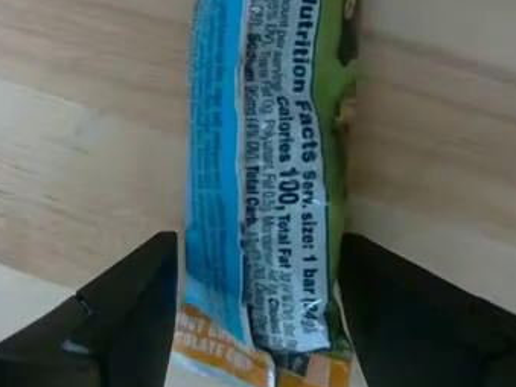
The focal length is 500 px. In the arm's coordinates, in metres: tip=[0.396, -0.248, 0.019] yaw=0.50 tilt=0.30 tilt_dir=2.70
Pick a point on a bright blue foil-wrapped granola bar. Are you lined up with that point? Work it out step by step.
Bright blue foil-wrapped granola bar: pixel (267, 179)
Spot straight below the gripper: (259, 253)
Error right in the image ≈ 0.004 m
Error up in the image ≈ 0.020 m
Image right, in the arm's axes = (cos(yaw), sin(yaw)) = (cos(0.50), sin(0.50)) = (0.878, 0.479)
Image up, in the arm's axes = (-sin(yaw), cos(yaw)) = (-0.479, 0.878)
Move = error right * image right + error up * image up = 0.004 * (0.878, 0.479) + 0.020 * (-0.479, 0.878) = (-0.006, 0.019) m
Target = tip + move = (0.396, -0.248) + (-0.006, 0.019) = (0.390, -0.229) m
Length of the move = sqrt((-0.006)^2 + 0.019^2) = 0.01992 m
Lined up (within 0.02 m)? 0.01992 < 0.02, so yes
